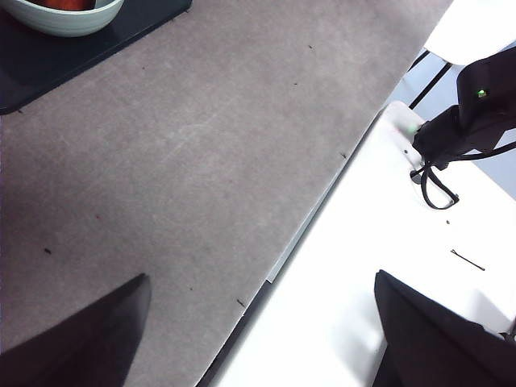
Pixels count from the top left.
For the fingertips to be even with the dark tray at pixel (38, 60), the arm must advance 238 mm.
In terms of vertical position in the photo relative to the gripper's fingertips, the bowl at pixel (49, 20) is further up.
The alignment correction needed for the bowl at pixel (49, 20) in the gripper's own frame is 175 mm to the left and 99 mm up.
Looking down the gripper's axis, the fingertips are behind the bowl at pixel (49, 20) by 224 mm.
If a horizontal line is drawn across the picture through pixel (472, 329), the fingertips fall above it.
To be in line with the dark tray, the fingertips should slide 199 mm to the left.
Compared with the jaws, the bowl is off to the left.
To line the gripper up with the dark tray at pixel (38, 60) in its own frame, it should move 199 mm to the left and 68 mm up.
